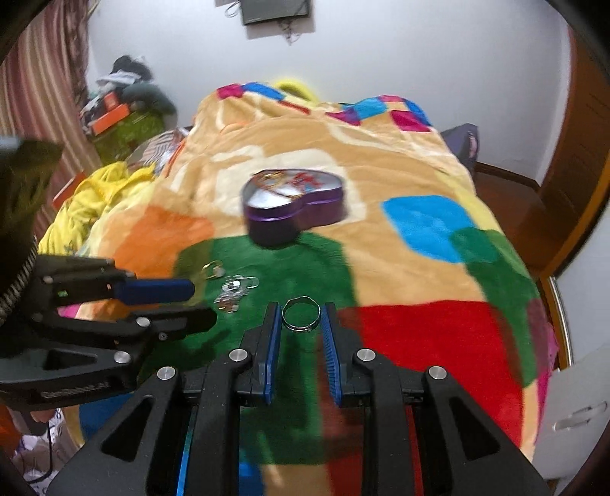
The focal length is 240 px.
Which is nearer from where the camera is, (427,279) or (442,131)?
(427,279)

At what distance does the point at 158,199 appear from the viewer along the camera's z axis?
0.241 metres

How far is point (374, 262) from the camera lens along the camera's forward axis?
167 mm

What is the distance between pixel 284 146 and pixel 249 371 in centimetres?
32.9

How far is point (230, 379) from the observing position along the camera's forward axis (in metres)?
0.066

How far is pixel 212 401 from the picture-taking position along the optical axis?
0.055 meters

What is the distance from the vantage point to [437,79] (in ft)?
3.096

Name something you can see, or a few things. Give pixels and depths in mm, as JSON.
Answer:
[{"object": "tin", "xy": [294, 206], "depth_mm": 189}]

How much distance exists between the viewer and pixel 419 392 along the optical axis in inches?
2.34

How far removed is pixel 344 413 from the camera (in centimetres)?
10.6

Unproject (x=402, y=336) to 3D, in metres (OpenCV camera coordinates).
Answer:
(0.066, 0.052, 0.129)

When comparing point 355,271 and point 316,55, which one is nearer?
point 355,271

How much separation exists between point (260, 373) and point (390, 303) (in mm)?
106

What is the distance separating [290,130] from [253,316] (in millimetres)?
313

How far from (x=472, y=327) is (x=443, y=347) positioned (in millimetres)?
29

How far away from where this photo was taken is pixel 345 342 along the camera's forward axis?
0.287 feet

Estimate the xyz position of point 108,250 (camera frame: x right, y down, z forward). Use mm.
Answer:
(-186, -2, 178)

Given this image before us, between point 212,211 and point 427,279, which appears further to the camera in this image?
point 212,211
